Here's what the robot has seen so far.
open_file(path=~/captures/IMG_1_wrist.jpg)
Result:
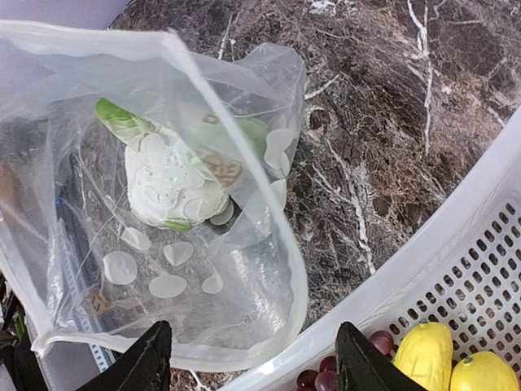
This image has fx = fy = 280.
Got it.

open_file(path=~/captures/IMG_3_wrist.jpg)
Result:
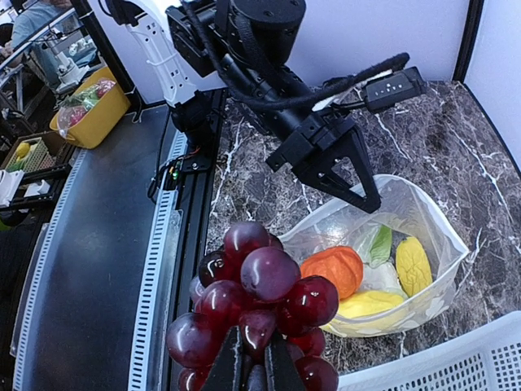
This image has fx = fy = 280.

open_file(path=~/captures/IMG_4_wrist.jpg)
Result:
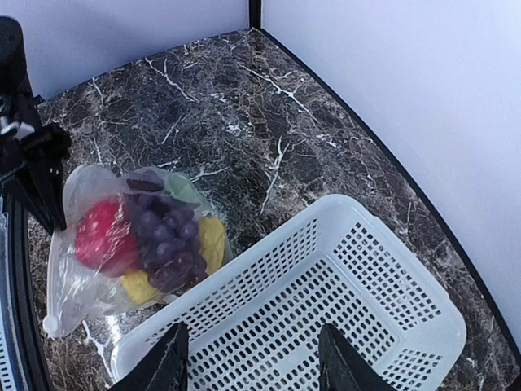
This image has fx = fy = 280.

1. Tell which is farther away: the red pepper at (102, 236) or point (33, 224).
point (33, 224)
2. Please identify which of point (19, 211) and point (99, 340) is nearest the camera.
point (99, 340)
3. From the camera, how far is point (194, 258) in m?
0.302
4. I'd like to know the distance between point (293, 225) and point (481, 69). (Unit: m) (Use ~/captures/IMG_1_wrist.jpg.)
0.228
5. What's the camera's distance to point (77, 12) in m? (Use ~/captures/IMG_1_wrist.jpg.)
0.432
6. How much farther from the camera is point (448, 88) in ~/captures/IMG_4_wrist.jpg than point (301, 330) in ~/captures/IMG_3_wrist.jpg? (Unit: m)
0.248
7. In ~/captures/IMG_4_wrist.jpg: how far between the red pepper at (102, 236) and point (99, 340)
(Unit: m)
0.206
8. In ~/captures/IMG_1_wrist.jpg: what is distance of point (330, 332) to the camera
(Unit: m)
0.117
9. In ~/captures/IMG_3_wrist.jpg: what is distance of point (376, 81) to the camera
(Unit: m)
0.195
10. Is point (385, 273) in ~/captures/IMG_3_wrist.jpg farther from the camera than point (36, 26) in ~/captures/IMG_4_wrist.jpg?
no
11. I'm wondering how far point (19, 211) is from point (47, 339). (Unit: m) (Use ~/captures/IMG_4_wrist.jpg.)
0.276
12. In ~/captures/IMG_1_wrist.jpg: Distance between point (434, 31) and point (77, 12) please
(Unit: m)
0.649
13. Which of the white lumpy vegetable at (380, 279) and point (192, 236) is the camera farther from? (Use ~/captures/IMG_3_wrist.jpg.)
point (192, 236)
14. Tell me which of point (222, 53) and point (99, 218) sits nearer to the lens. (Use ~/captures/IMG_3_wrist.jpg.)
point (222, 53)
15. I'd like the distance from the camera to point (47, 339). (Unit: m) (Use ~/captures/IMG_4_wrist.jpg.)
0.321
